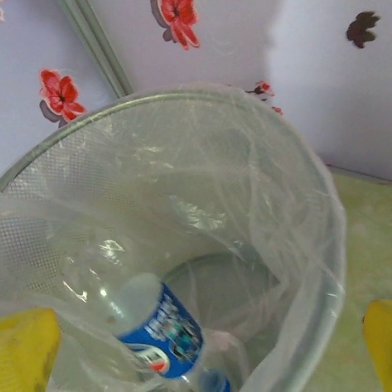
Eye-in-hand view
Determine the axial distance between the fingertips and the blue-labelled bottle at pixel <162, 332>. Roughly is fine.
approx. 13 cm
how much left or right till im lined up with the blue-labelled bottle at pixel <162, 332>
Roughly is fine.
left: 4 cm
